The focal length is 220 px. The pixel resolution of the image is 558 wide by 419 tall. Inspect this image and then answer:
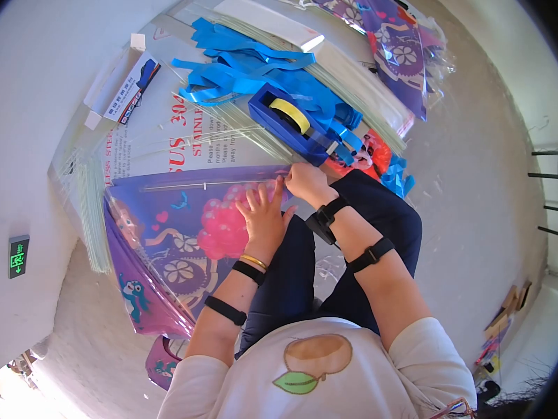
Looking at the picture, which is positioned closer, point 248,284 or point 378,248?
point 378,248

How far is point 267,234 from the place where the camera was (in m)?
0.444

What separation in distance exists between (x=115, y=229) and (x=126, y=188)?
0.133 m

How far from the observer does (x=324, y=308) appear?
0.524m

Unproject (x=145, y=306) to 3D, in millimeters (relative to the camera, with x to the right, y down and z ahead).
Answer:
(-404, 298, 514)

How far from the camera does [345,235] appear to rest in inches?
13.48

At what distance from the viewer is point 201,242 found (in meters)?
0.512

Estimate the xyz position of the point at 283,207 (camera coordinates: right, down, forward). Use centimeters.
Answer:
(1.1, -0.6, 50.6)

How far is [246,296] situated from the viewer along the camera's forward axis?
370mm

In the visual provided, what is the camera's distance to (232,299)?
0.348 m

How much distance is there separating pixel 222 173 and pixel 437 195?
1.150 m

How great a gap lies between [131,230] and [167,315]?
0.275m

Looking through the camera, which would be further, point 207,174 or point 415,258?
point 207,174

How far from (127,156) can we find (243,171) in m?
0.350

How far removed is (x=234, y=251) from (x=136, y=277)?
0.319 m

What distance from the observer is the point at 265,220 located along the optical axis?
45.4cm

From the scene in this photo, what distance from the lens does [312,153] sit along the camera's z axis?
1.428 ft

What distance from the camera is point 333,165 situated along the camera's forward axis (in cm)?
84.5

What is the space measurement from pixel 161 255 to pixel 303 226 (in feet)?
1.252

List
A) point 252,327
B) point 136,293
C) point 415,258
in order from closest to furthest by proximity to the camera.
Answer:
1. point 415,258
2. point 252,327
3. point 136,293

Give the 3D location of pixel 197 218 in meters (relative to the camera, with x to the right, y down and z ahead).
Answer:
(-0.200, 0.021, 0.505)

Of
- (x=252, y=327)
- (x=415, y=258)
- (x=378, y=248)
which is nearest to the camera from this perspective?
(x=378, y=248)
